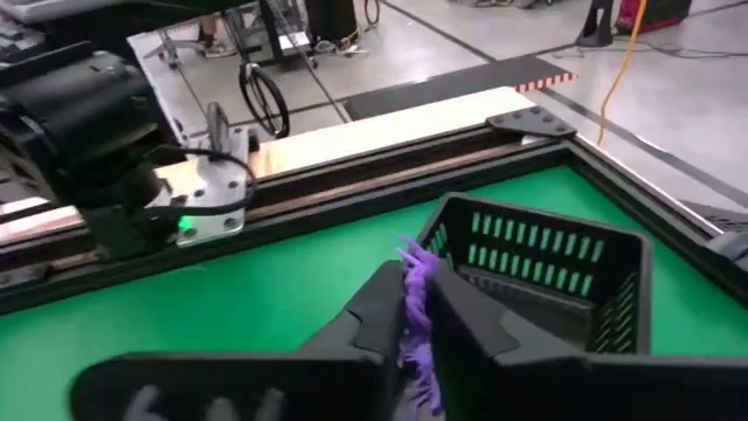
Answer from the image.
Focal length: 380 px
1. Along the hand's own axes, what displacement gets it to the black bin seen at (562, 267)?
right: 10.6cm, down: 6.0cm, forward: 11.5cm
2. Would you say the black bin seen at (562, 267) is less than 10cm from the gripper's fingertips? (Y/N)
N
